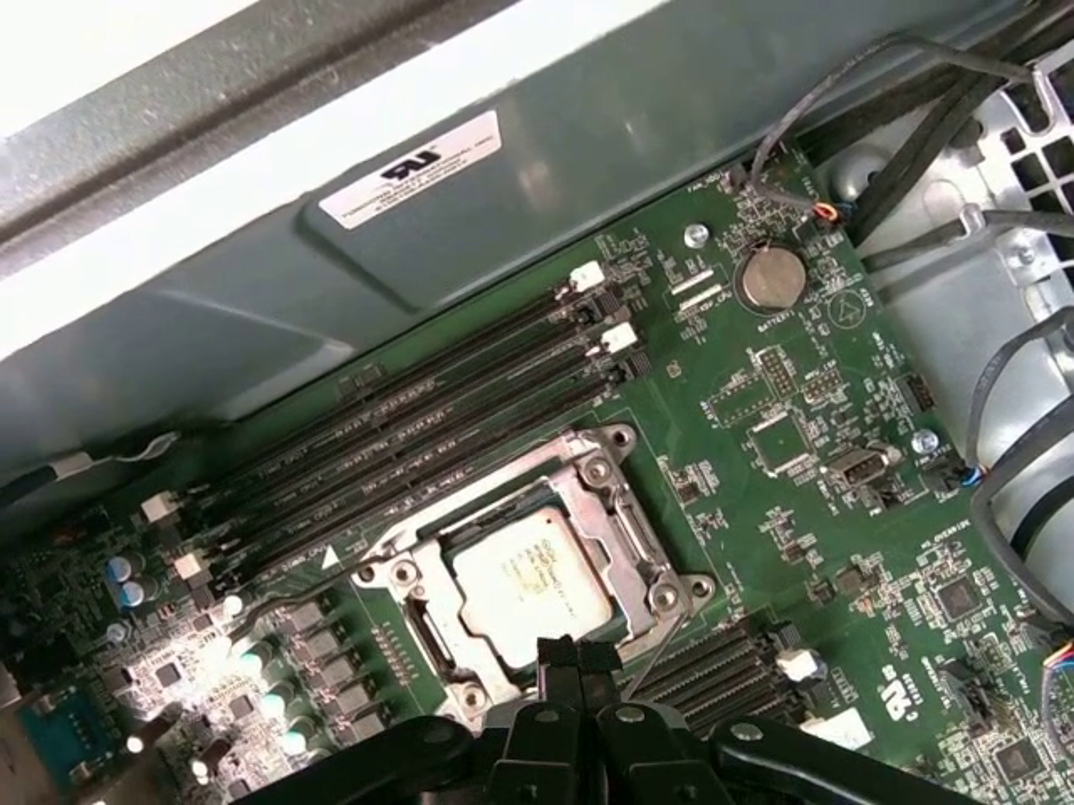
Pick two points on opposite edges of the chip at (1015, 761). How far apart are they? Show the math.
Actual span ~ 1.3 cm
Opposite edges: (1000, 769), (1036, 751)
Span in the image = sqrt((1036 - 1000)**2 + (769 - 751)**2) = 40 px
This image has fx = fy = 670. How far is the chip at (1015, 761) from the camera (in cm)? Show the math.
Distance = focal length * actual span / span in the image = 670 * 1.3 / 40 = 21.8 cm
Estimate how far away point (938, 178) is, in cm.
23.3
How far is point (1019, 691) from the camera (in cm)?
21.9
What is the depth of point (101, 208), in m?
0.07
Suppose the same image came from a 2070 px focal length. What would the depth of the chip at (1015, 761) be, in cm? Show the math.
Distance = focal length * actual span / span in the image = 2070 * 1.3 / 40 = 67.3 cm
